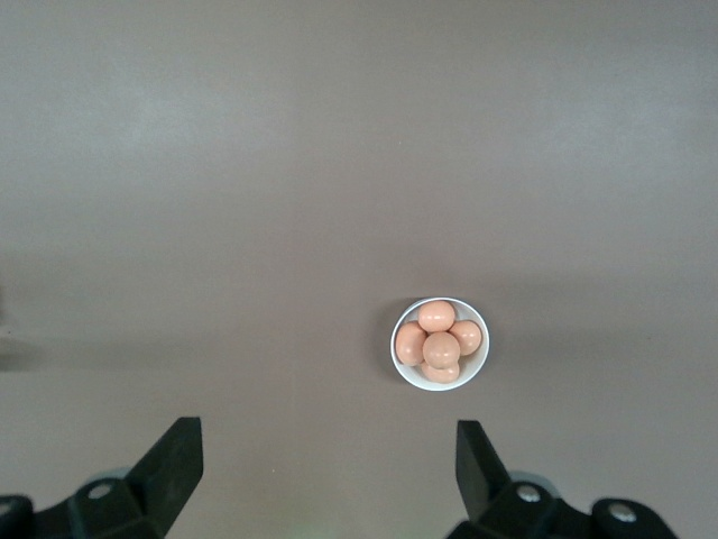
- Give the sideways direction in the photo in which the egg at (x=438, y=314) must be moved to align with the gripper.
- left
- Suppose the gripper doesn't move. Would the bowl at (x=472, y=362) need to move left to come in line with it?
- yep
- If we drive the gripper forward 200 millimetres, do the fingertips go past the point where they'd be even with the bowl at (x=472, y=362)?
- nope
